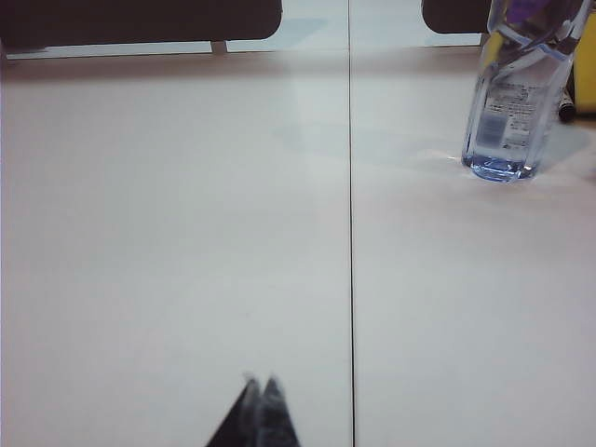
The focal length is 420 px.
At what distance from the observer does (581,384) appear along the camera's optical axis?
0.704ft

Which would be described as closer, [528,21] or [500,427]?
[500,427]

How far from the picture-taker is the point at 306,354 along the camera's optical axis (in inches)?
9.28

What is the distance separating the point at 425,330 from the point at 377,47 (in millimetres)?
545

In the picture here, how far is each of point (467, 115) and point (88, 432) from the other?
0.44 m

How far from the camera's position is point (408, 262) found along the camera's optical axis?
0.949 feet

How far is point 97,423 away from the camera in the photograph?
0.690ft

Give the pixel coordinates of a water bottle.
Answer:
[512,92]

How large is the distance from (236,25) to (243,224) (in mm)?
409

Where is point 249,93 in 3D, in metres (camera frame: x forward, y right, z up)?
(0.545, -0.070, 0.165)

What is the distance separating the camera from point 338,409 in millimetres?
210

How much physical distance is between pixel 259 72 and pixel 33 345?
0.47m

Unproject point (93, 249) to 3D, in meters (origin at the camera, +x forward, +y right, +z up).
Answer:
(0.316, -0.156, -0.020)

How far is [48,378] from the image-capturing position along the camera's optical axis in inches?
9.11

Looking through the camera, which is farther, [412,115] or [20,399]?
[412,115]

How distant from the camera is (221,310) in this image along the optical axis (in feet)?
0.86

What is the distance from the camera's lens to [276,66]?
0.62 meters

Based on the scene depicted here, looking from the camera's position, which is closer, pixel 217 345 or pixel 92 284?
pixel 217 345
